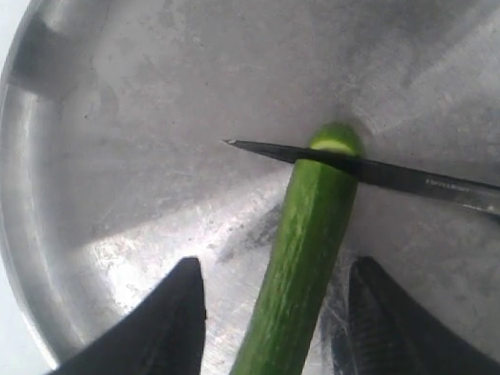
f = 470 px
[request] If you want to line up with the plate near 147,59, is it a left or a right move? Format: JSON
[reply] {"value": "left"}
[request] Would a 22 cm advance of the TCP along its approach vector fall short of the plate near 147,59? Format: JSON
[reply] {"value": false}
